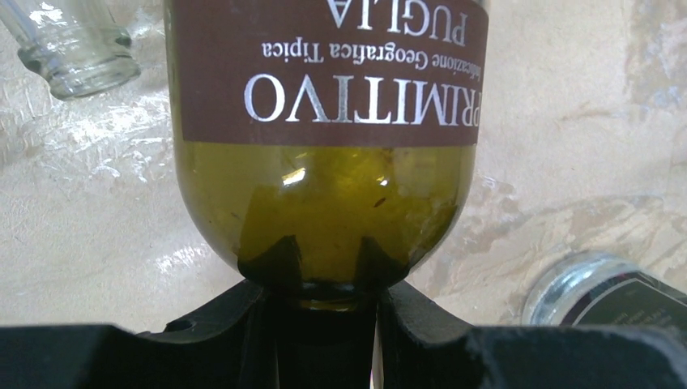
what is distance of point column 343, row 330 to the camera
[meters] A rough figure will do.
approximately 0.09 meters
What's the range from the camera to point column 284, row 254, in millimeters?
approximately 78 millimeters
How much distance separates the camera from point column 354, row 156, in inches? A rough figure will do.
approximately 3 inches
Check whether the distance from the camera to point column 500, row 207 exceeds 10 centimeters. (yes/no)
yes
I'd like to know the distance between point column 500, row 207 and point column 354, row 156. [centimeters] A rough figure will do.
approximately 18 centimeters
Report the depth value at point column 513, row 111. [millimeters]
approximately 199 millimeters
